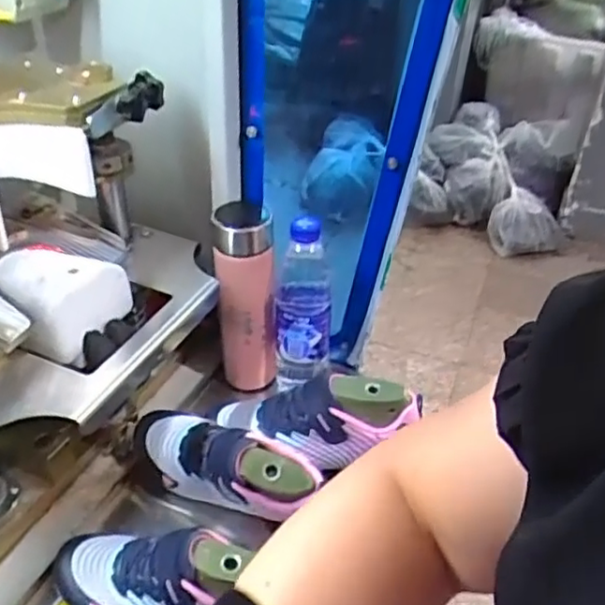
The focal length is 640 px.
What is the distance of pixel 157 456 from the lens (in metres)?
0.66

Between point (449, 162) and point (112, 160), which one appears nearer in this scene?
point (112, 160)

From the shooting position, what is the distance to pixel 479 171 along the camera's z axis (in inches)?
101.19

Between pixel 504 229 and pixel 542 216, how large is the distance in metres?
0.18

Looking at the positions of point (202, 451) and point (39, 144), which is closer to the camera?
point (39, 144)

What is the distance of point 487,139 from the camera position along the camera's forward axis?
8.496ft

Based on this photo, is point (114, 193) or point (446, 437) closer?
point (446, 437)

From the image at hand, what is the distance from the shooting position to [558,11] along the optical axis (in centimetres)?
216.0

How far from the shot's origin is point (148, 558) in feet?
1.78

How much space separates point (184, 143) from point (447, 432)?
50.9 centimetres

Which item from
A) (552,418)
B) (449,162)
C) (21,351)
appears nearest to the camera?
(552,418)

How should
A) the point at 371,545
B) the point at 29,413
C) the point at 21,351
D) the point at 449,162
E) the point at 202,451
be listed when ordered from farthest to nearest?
the point at 449,162 → the point at 202,451 → the point at 21,351 → the point at 29,413 → the point at 371,545

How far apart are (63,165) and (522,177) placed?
7.336 feet

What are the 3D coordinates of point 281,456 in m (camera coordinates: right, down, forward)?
(-0.020, 0.145, 0.608)

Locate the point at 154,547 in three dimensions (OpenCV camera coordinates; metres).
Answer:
(-0.126, 0.208, 0.547)

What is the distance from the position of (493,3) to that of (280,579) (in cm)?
248.7

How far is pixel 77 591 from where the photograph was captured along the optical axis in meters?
0.55

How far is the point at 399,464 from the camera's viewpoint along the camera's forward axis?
36.5cm

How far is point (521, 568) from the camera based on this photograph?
247 mm

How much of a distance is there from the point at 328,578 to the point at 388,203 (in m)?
0.41

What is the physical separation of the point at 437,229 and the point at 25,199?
220.1cm

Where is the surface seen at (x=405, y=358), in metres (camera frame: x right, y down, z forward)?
(0.339, 0.183, 2.115)

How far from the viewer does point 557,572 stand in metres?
0.23
